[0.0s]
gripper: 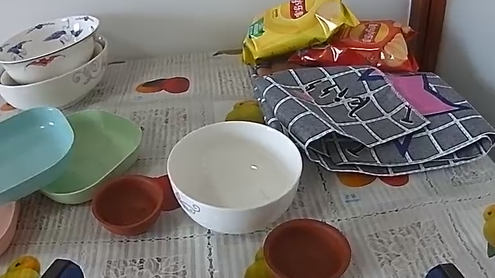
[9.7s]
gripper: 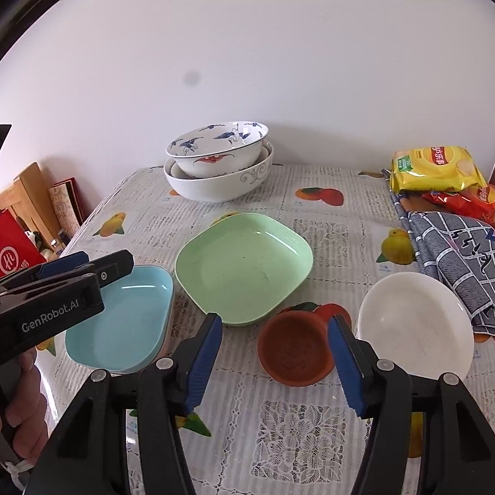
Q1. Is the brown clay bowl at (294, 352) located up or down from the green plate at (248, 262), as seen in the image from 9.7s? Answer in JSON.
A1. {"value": "down"}

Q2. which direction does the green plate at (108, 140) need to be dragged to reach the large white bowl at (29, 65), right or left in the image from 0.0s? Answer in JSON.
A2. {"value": "left"}

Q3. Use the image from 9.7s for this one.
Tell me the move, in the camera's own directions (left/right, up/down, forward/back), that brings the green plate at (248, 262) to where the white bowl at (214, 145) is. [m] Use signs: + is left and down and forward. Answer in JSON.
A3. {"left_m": 0.09, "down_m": -0.24, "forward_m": 0.13}

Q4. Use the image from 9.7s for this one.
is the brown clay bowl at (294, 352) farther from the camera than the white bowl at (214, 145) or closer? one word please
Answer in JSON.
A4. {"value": "closer"}

